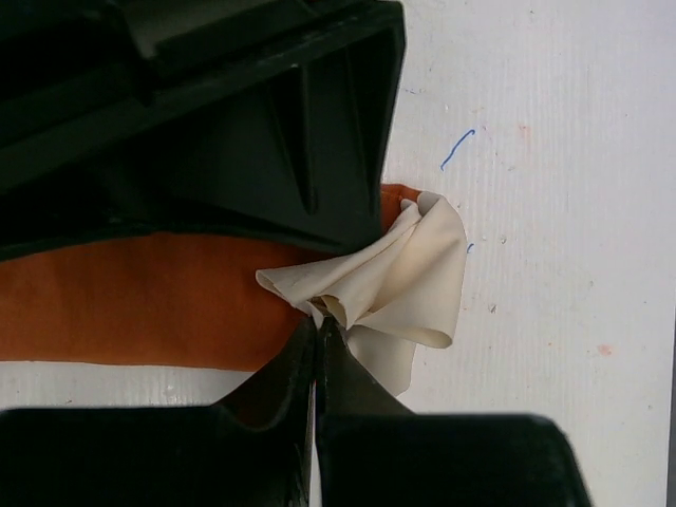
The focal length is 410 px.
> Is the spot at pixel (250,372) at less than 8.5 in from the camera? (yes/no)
yes
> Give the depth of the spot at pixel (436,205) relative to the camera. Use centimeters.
It's about 16.2 cm away.
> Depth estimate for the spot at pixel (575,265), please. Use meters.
0.202 m or so.
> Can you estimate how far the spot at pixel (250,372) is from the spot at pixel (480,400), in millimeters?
The distance is about 108 mm.
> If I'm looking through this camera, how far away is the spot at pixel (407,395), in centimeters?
Its depth is about 18.2 cm.
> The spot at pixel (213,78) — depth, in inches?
It's about 2.5 in away.
